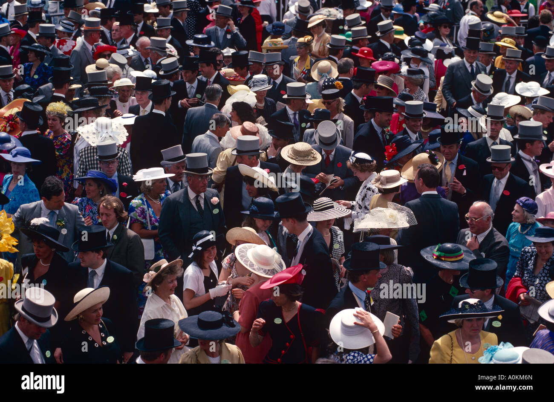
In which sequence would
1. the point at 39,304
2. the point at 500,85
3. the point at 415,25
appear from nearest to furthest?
the point at 39,304 < the point at 500,85 < the point at 415,25

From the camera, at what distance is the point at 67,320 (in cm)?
541

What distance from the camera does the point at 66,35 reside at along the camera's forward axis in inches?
523

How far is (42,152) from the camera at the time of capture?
8406mm

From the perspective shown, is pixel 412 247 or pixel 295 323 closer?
pixel 295 323

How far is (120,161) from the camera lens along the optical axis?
323 inches

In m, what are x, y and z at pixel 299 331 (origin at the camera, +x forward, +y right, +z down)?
(5.27, 0.18, 1.04)

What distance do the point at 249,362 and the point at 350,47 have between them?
8488mm

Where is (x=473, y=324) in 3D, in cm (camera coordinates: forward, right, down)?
(511, 152, 95)

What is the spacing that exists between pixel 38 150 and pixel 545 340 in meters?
6.31

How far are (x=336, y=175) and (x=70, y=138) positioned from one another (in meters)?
3.57

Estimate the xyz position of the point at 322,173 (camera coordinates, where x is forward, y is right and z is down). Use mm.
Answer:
(8016, 556, -331)

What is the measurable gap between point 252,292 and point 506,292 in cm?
272

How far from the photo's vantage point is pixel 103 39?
13.6m

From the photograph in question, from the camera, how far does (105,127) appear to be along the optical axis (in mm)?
8461

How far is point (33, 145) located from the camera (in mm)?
8383

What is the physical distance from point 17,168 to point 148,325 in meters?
3.53

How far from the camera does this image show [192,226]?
7.10 meters

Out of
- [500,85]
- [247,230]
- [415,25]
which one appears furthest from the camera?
[415,25]

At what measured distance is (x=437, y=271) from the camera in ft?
21.9

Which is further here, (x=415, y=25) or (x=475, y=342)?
(x=415, y=25)

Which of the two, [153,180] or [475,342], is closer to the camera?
[475,342]

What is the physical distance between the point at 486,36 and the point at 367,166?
8.24 meters
